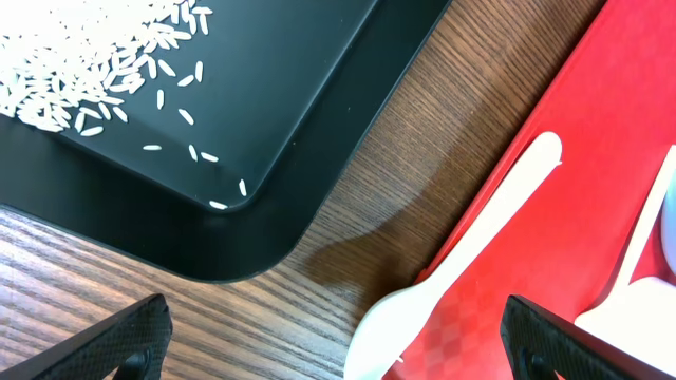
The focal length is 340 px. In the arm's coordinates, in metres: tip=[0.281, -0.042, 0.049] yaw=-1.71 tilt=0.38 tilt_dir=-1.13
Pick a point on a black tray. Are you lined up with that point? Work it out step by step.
Black tray: at (265, 158)
Where the gripper would land: (292, 233)
Offset right in the image ~ -0.011 m
Offset up in the image ~ 0.035 m
Image right, in the arm's axes = (cos(yaw), sin(yaw)) = (cos(-1.71), sin(-1.71)) = (-0.139, -0.990)
Image up, in the arm's axes = (-sin(yaw), cos(yaw)) = (0.990, -0.139)
Move = offset right * image right + offset up * image up = -0.011 * (-0.139, -0.990) + 0.035 * (0.990, -0.139) = (0.036, 0.006) m
New position = tip + move = (0.281, -0.042) + (0.036, 0.006) = (0.317, -0.036) m
Length of the move = sqrt(0.036**2 + 0.006**2) = 0.036 m
Lined up (within 0.02 m)? 0.036 >= 0.02, so no
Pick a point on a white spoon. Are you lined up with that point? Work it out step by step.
White spoon: at (474, 243)
Where the gripper would land: (292, 233)
Offset right in the image ~ 0.093 m
Offset up in the image ~ -0.012 m
Image right, in the arm's axes = (cos(yaw), sin(yaw)) = (cos(-1.71), sin(-1.71)) = (-0.139, -0.990)
Image up, in the arm's axes = (-sin(yaw), cos(yaw)) = (0.990, -0.139)
Move = offset right * image right + offset up * image up = 0.093 * (-0.139, -0.990) + (-0.012) * (0.990, -0.139) = (-0.025, -0.090) m
New position = tip + move = (0.281, -0.042) + (-0.025, -0.090) = (0.256, -0.132) m
Length of the move = sqrt((-0.025)**2 + (-0.090)**2) = 0.093 m
Lined up (within 0.02 m)? 0.093 >= 0.02, so no
